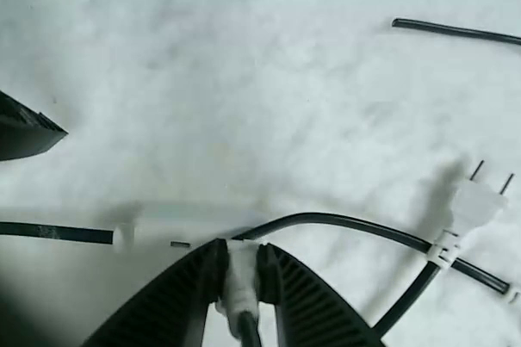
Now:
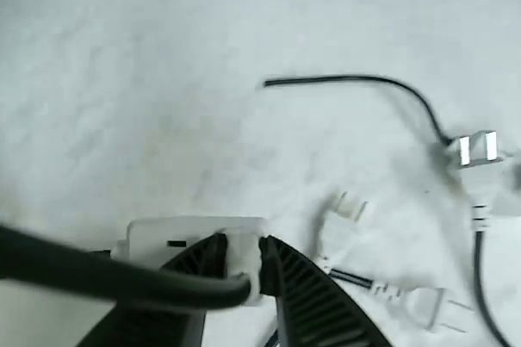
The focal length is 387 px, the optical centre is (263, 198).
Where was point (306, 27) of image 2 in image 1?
out of view
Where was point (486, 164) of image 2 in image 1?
out of view
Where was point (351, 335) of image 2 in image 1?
on the gripper
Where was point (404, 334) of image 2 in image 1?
out of view
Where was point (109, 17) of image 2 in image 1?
out of view
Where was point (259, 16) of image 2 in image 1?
out of view
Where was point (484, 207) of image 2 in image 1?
out of view
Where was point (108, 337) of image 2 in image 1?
on the gripper
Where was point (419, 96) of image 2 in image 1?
out of view
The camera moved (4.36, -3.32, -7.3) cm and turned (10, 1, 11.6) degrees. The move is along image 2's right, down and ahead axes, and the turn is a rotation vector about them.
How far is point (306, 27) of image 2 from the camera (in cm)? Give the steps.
Same point in image 1: out of view, so can't triangulate
Depth: about 24.7 cm
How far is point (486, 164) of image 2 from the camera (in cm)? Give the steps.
Same point in image 1: out of view, so can't triangulate
Depth: about 21.8 cm
